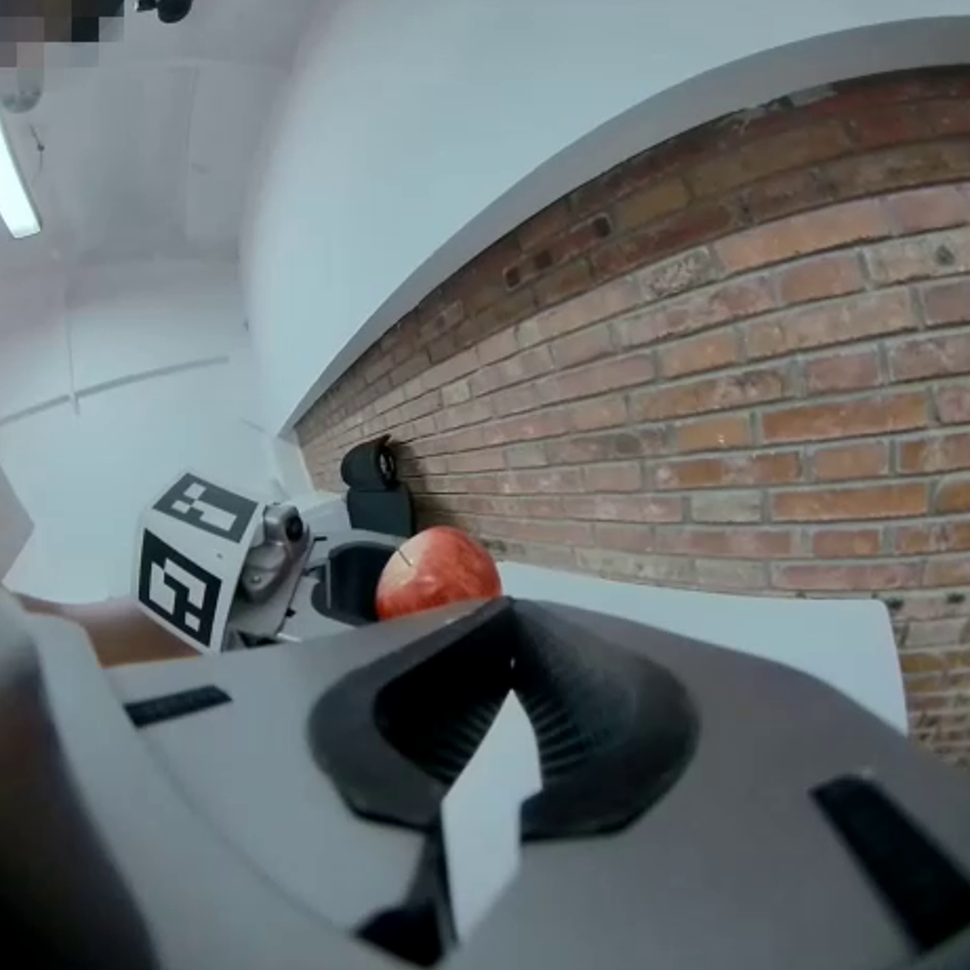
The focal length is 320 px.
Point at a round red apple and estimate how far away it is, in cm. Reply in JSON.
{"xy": [438, 569], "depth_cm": 16.5}
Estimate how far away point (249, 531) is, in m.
0.143
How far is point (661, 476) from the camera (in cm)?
48.5
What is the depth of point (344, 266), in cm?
67.0
